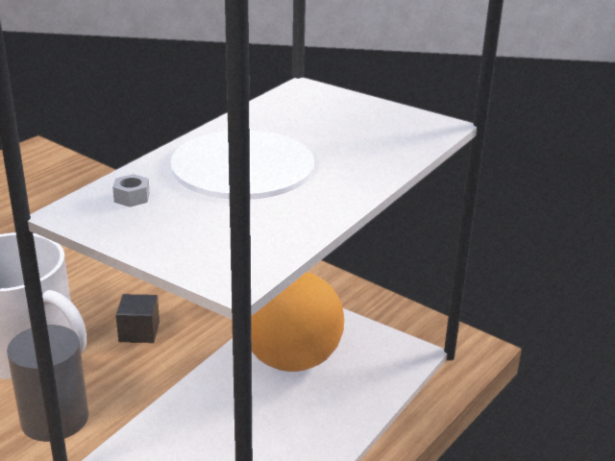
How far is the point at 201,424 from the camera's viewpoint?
0.650 m

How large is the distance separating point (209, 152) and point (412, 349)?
262 millimetres

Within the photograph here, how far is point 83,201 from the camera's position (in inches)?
20.53

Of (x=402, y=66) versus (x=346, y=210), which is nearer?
(x=346, y=210)

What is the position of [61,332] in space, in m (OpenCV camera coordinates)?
(-0.175, 0.073, 0.640)

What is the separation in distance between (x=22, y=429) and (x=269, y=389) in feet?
0.594

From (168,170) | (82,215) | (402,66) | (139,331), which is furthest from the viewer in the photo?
(402,66)

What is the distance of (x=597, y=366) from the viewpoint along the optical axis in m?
2.060

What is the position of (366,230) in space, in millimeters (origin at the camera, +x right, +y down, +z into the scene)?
(168, -1, 2562)

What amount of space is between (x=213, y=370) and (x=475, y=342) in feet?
0.718

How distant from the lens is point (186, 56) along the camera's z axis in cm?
374.7

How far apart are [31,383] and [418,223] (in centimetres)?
205.6

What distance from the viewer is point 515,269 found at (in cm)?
240.3

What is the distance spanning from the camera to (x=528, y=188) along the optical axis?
2.803m

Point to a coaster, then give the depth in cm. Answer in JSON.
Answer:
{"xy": [268, 164], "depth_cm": 55.9}

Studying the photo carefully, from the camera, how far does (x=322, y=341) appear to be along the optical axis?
2.194 ft

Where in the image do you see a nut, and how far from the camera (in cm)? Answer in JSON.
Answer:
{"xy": [131, 190], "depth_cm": 51.2}

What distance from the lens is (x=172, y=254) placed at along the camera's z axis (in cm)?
47.5

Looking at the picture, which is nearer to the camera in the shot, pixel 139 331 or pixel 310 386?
pixel 310 386
